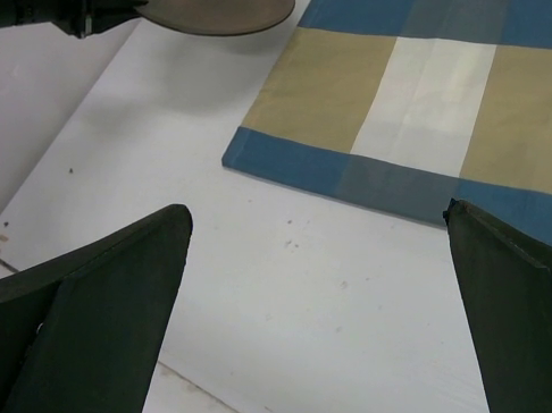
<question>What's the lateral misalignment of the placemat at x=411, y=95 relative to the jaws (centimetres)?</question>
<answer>Close to 10.7 cm right.</answer>
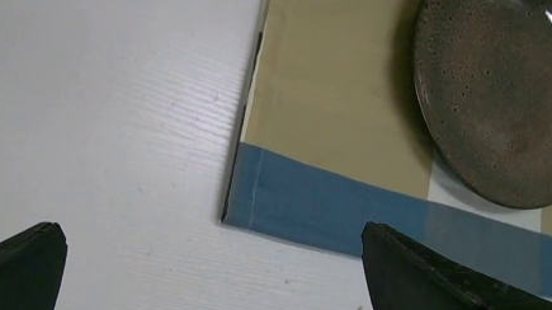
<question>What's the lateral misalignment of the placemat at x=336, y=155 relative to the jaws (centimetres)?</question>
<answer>Close to 9.1 cm right.</answer>
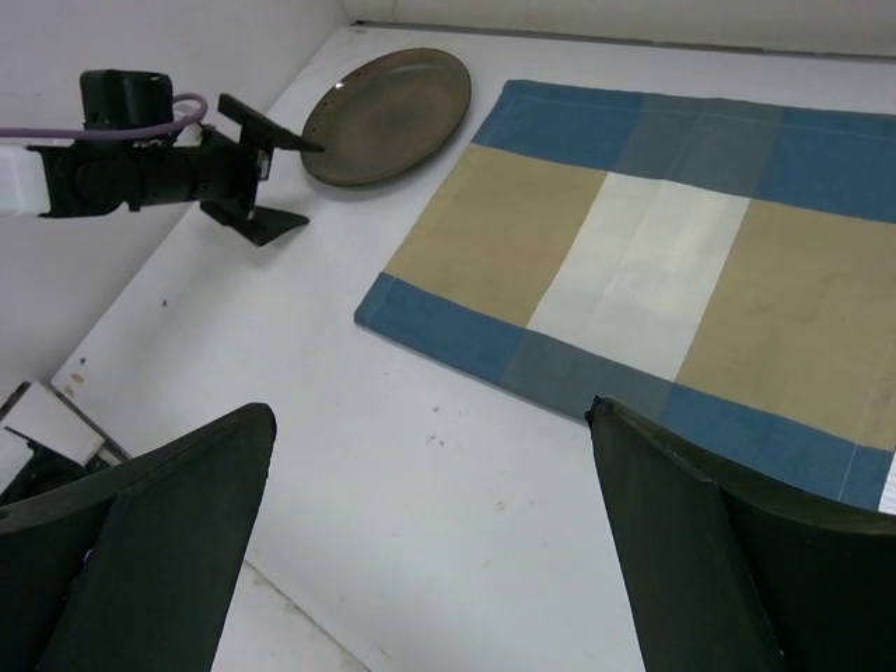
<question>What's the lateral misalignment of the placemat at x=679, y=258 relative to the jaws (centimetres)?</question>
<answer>Close to 21.1 cm right.</answer>
